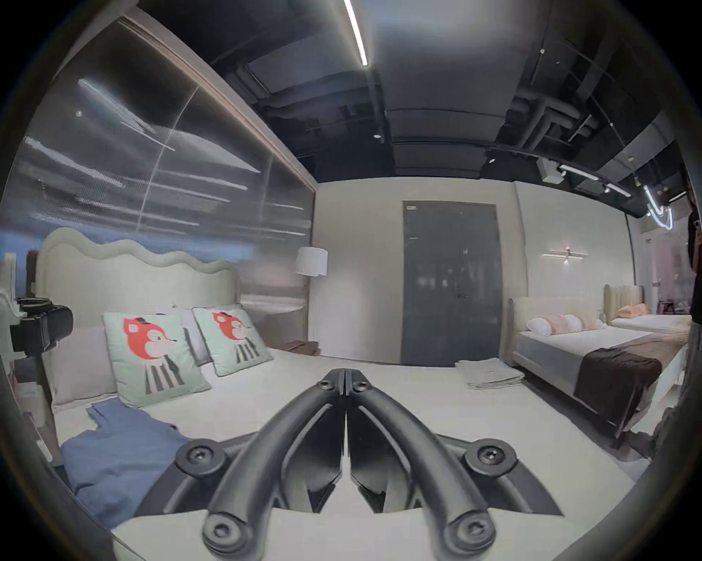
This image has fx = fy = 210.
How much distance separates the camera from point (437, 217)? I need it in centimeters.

Point (437, 217) is at a depth of 272.2 centimeters.

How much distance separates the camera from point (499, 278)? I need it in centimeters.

Point (499, 278) is at a depth of 243.4 centimeters.

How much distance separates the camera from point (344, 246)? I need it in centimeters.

Point (344, 246) is at a depth of 301.7 centimeters.

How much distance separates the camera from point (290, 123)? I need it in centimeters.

Point (290, 123) is at a depth of 277.2 centimeters.

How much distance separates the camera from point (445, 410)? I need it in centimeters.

Point (445, 410) is at a depth of 63.7 centimeters.

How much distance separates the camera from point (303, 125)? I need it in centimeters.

Point (303, 125) is at a depth of 285.3 centimeters.

